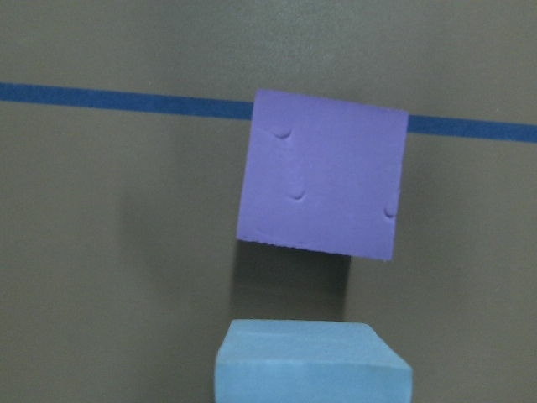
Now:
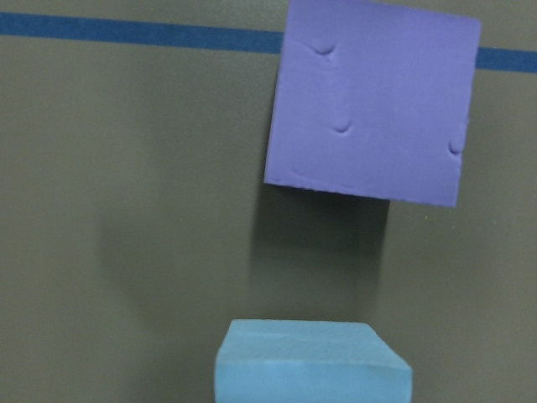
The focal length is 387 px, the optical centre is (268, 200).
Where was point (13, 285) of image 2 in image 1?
[22, 316]
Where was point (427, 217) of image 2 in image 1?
[384, 261]
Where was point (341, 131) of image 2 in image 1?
[297, 198]
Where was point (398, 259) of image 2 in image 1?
[359, 297]
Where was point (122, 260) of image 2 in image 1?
[118, 296]
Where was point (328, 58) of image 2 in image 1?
[285, 141]
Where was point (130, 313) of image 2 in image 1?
[124, 343]
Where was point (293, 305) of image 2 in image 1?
hidden
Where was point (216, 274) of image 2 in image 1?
[199, 309]
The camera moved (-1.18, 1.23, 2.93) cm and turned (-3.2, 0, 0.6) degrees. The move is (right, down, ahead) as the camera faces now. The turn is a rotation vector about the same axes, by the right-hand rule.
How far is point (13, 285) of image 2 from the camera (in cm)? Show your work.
Match in image 1: (22, 316)
Lens distortion: small
With the camera's turn undone = (22, 316) rotated by (3.2, 0, -0.6) degrees = (27, 295)
Parallax in x = 27 - 13 = 14 px
Pixels from centre = 27 - 268 = -241 px
Depth = (focal length * move right - pixels from centre * move ahead) / parallax = (387 * (-1.18) - (-241) * 2.93) / 14 = (-456.66 - (-706.13)) / 14 = 249.47 / 14 = 17.8 cm
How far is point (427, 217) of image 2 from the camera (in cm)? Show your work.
Match in image 1: (384, 261)
Lens distortion: small
With the camera's turn undone = (384, 261) rotated by (3.2, 0, -0.6) degrees = (384, 238)
Parallax in x = 384 - 427 = -43 px
Pixels from centre = 384 - 268 = 116 px
Depth = (focal length * move right - pixels from centre * move ahead) / parallax = (387 * (-1.18) - 116 * 2.93) / (-43) = (-456.66 - 339.88) / (-43) = -796.54 / (-43) = 18.5 cm
